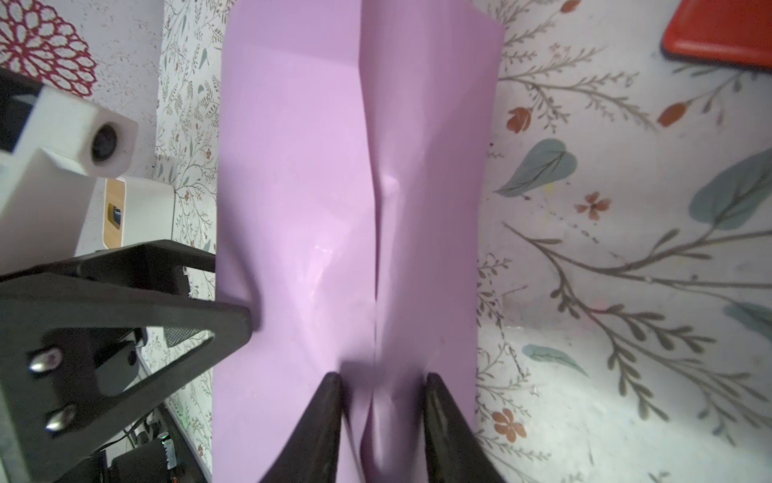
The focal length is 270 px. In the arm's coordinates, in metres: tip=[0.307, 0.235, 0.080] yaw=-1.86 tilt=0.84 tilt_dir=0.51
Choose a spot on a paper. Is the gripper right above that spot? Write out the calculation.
Paper: pixel (358, 86)
Spot straight below the gripper: (381, 388)
Error right in the picture ≈ 0.011 m, after correcting for the viewing angle (in raw pixels, the point is left of the landing spot)
Error up in the picture ≈ 0.088 m
Picture right, in the arm's axes = (cos(yaw), sin(yaw)) = (cos(-1.86), sin(-1.86)) = (-0.285, -0.958)
Picture up, in the arm's axes = (-sin(yaw), cos(yaw)) = (0.958, -0.285)
Move = error right · picture right + error up · picture up = 0.011 · (-0.285, -0.958) + 0.088 · (0.958, -0.285) = (0.081, -0.036) m
New position = tip + move = (0.307, 0.235) + (0.081, -0.036) = (0.388, 0.199) m
Distance to move = √(0.081² + (-0.036)²) = 0.089 m
Lined up (within 0.02 m)? 0.089 ≥ 0.02, so no
